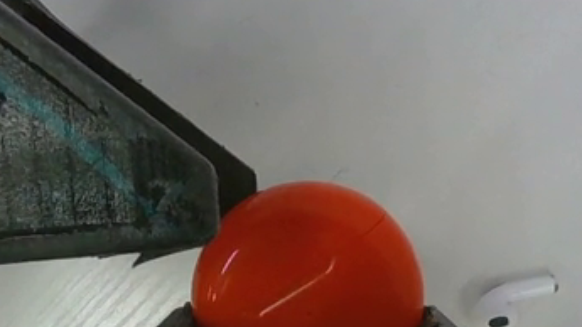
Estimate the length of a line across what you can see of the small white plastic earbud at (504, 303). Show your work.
True size ≈ 2.6 cm
Edges: (480, 324), (541, 275)
Size in pixels = sqrt((541 - 480)^2 + (324 - 275)^2) = 78 px
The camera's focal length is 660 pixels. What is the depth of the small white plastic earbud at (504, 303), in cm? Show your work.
Depth = focal length * true size / size in pixels = 660 * 2.6 / 78 = 22.0 cm
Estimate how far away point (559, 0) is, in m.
0.23
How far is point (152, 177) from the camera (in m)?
0.10
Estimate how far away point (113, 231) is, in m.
0.10
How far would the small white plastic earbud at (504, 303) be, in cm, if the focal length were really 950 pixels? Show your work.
Depth = focal length * true size / size in pixels = 950 * 2.6 / 78 = 31.7 cm
